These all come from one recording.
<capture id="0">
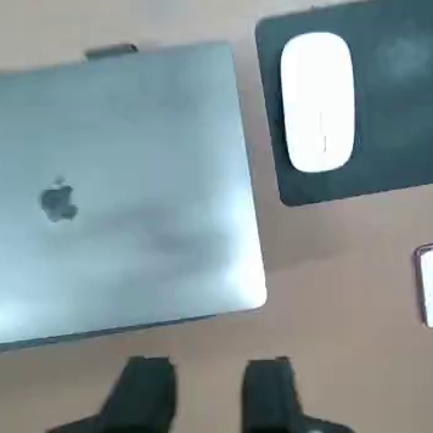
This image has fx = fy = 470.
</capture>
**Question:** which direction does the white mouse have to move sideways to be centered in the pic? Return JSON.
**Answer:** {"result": "left"}

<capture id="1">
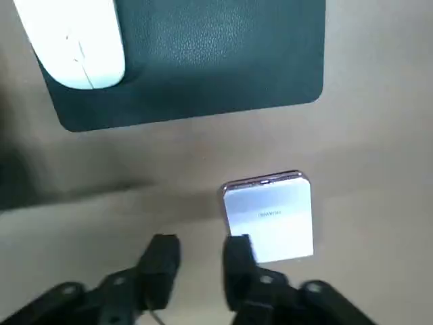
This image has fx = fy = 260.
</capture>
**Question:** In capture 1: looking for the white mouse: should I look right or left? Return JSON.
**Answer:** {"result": "left"}

